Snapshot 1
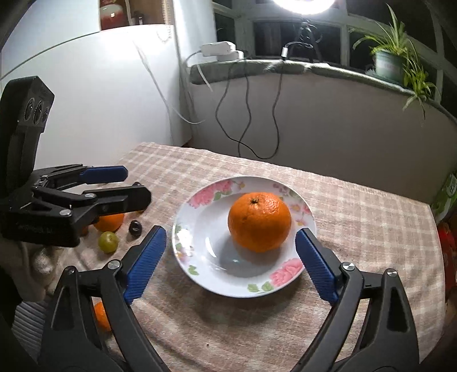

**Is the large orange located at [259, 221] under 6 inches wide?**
yes

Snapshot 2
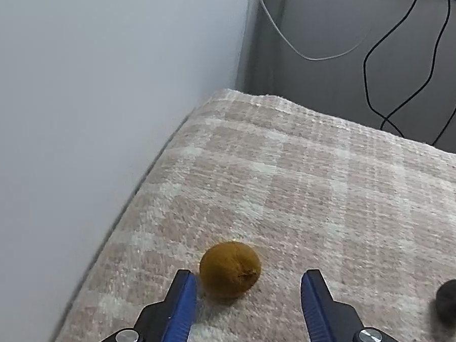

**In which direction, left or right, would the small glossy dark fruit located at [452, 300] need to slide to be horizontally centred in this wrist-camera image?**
left

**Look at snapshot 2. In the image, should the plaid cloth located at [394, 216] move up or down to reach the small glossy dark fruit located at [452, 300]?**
down

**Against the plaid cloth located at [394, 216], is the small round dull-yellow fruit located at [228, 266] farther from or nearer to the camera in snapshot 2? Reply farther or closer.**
closer

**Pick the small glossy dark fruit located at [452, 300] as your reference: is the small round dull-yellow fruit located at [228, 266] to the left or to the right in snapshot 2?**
left

